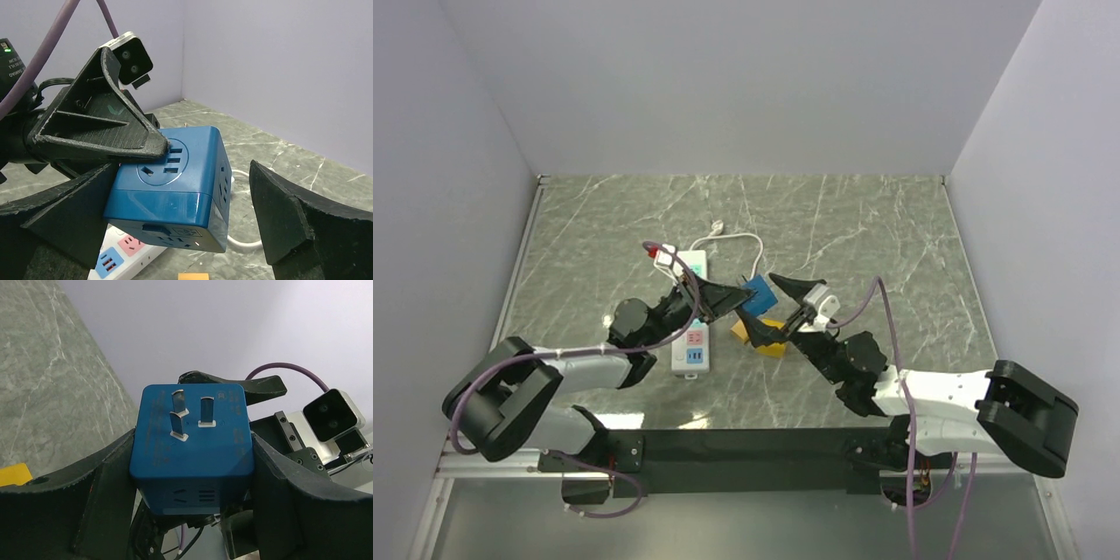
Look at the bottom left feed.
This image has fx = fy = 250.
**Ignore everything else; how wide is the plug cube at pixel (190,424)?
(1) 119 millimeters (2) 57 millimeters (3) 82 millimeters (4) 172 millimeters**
(2)

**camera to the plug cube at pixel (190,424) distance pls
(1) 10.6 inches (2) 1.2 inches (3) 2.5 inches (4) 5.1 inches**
(4)

